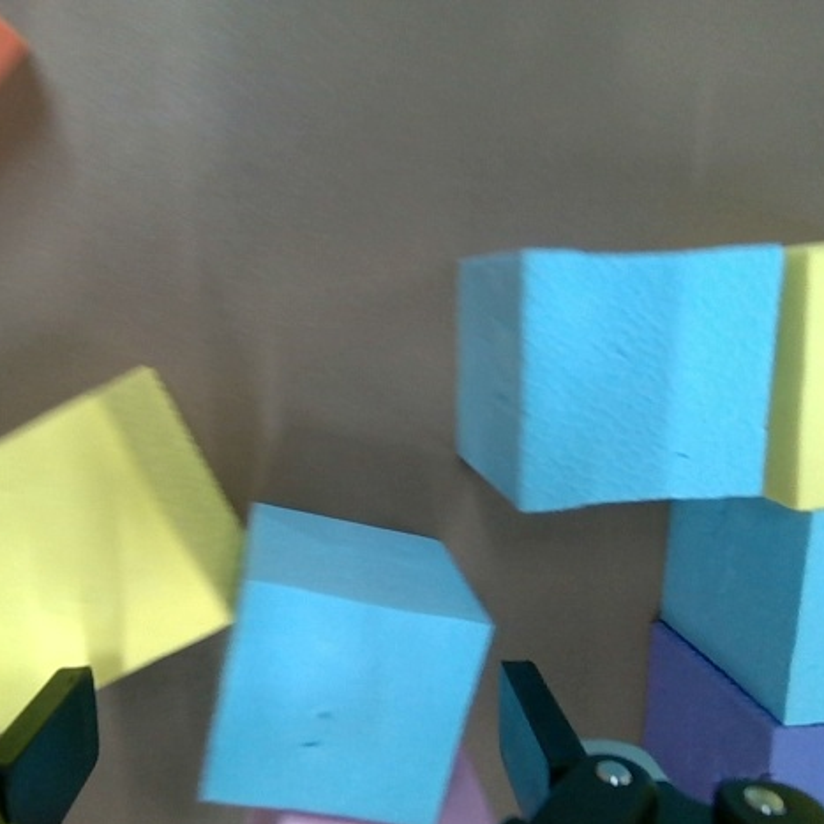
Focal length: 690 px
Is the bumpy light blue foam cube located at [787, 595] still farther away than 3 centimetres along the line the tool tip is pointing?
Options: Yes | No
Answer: No
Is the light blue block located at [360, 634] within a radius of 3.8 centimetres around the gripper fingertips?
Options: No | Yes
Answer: Yes
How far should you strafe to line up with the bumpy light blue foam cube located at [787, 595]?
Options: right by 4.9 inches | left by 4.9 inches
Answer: right by 4.9 inches
